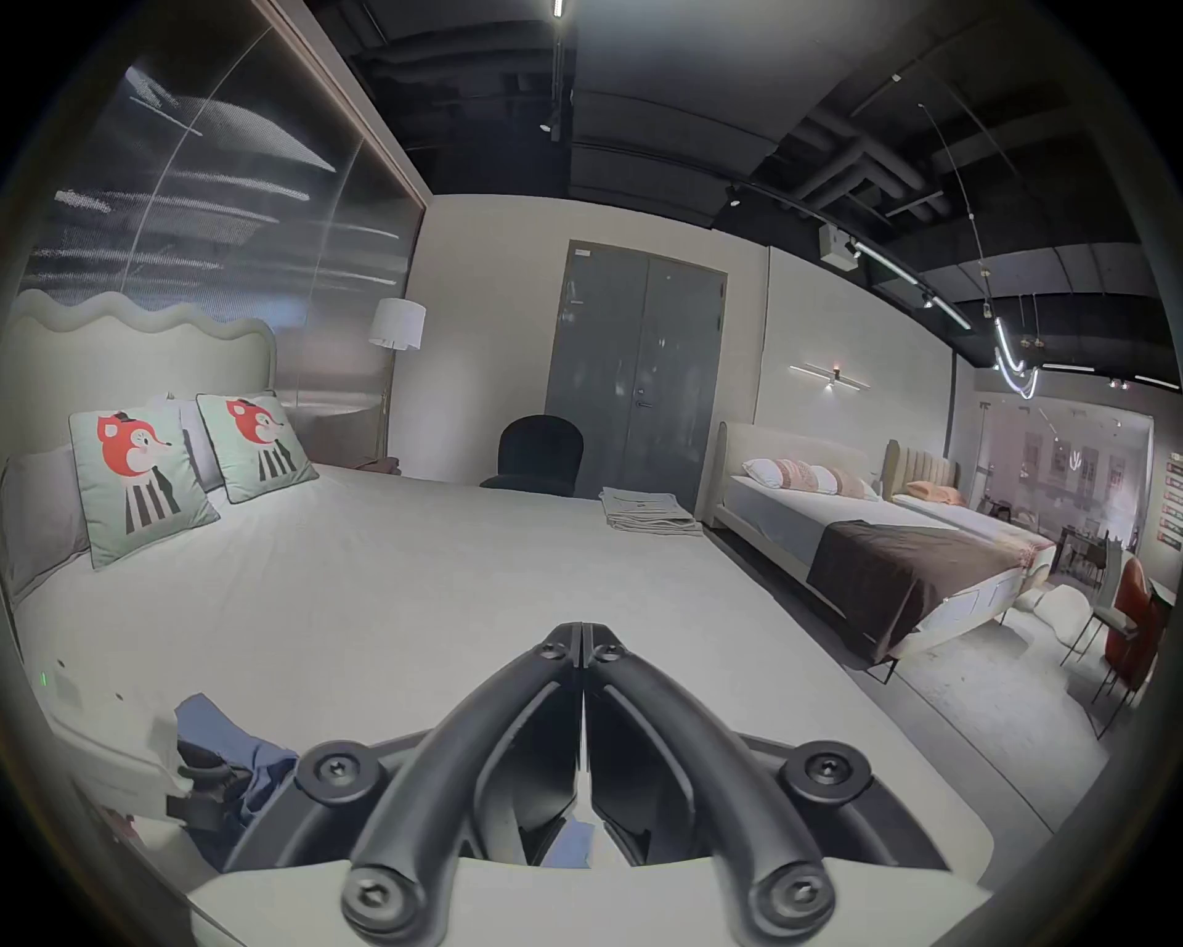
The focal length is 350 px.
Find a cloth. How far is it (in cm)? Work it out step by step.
Pixel: (630, 511)
Opposite edges: (604, 507), (692, 516)
Size in the image = sqrt((692 - 604)^2 + (516 - 507)^2) = 88 px
Actual size ≈ 29.5 cm
Distance from the camera = focal length * actual size / size in the image = 350 * 29.5 / 88 = 117.3 cm
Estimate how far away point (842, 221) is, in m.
2.481
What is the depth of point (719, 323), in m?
2.790
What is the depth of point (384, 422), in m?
2.526
